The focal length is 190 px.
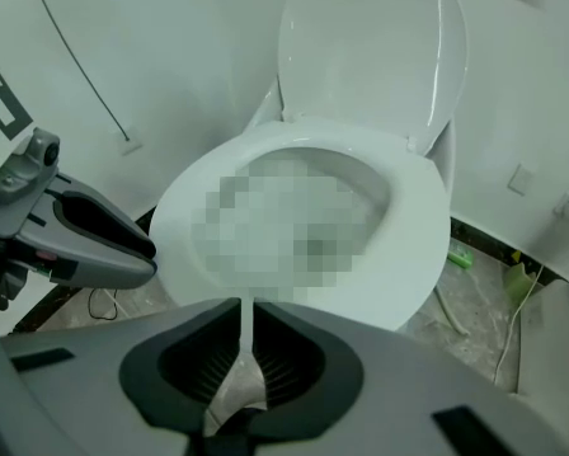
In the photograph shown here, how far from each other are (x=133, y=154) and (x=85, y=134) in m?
0.196

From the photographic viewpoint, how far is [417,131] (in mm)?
305

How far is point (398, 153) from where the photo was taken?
0.986 ft

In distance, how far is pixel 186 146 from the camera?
0.739 metres

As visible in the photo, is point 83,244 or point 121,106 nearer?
point 83,244

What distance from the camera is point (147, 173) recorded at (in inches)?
25.21

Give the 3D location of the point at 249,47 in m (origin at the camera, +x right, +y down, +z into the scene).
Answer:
(-0.120, -0.763, 0.601)

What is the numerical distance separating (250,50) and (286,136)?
0.658m

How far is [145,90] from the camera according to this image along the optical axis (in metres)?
0.475

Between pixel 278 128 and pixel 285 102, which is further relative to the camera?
pixel 285 102

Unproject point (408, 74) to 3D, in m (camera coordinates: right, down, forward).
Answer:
(0.236, -0.265, 0.260)

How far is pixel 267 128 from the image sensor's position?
1.149 ft

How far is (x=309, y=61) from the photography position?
0.325m

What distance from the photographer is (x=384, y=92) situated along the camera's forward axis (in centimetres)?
30.1

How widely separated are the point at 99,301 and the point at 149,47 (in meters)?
0.956

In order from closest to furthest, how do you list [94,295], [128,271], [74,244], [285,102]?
1. [74,244]
2. [128,271]
3. [285,102]
4. [94,295]

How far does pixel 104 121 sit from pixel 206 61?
1.655 feet

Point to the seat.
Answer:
(424, 234)
